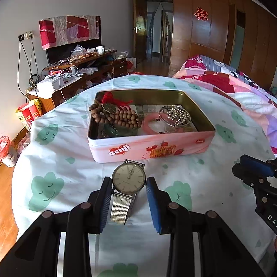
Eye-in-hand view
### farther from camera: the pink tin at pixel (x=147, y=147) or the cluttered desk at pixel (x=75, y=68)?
the cluttered desk

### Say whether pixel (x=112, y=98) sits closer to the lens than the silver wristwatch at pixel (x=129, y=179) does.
no

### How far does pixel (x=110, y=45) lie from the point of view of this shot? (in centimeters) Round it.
About 180 cm.

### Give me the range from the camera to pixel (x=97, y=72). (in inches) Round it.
51 in, roughly.

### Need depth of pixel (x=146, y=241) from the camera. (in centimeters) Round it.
Around 11 cm.

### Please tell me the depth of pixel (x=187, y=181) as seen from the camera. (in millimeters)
It's about 172 mm away.

